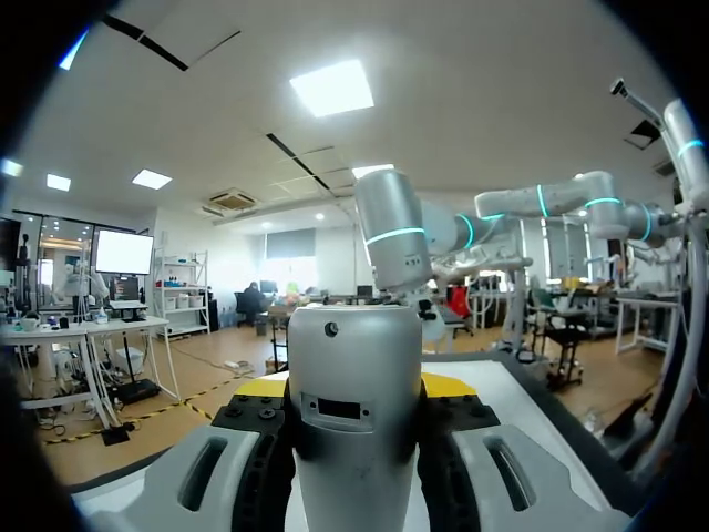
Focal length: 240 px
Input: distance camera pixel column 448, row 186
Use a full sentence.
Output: Judging by eye, pixel column 448, row 186 is 12 ft from the camera.
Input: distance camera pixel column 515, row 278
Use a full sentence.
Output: Judging by eye, pixel column 515, row 278 is 6 ft from the camera.
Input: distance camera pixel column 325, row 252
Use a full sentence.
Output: Judging by eye, pixel column 325, row 252 is 17 ft from the camera.
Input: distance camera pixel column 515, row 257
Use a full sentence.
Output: Judging by eye, pixel column 515, row 257 is 6 ft from the camera.
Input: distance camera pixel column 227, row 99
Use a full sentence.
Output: Judging by eye, pixel column 227, row 99 is 5 ft from the camera.
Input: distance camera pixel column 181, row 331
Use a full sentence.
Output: Judging by eye, pixel column 181, row 331 is 11 ft from the camera.
